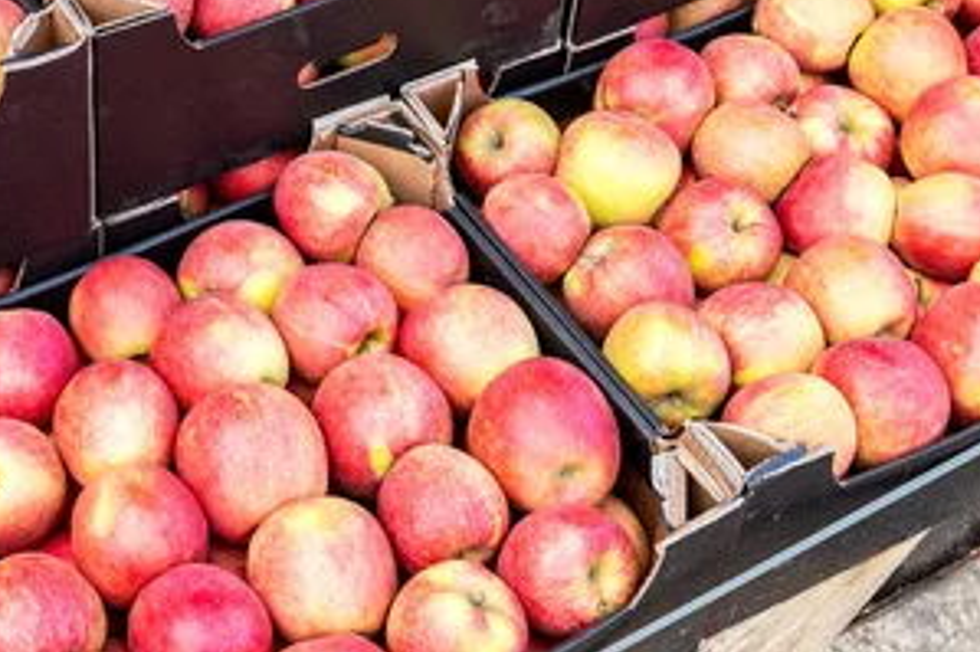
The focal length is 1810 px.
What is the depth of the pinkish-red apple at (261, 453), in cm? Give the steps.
Edge pixels: (187, 486), (312, 413)
True size ≈ 13.5 cm
Apparent size = √((312 - 187)² + (486 - 413)²) = 145 px
Depth = focal length · true size / apparent size = 1810 · 13.5 / 145 = 168.5 cm
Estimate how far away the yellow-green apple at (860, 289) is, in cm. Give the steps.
Edge pixels: (784, 284), (917, 284)
True size ≈ 14.1 cm
Apparent size = 917 - 784 = 133 px
Depth = focal length · true size / apparent size = 1810 · 14.1 / 133 = 191.9 cm
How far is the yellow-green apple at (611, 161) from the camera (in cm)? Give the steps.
Edge pixels: (556, 168), (683, 168)
True size ≈ 14.1 cm
Apparent size = 683 - 556 = 127 px
Depth = focal length · true size / apparent size = 1810 · 14.1 / 127 = 201.0 cm
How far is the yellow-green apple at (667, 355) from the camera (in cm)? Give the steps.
Edge pixels: (625, 311), (720, 406)
True size ≈ 13.5 cm
Apparent size = √((720 - 625)² + (406 - 311)²) = 134 px
Depth = focal length · true size / apparent size = 1810 · 13.5 / 134 = 182.4 cm
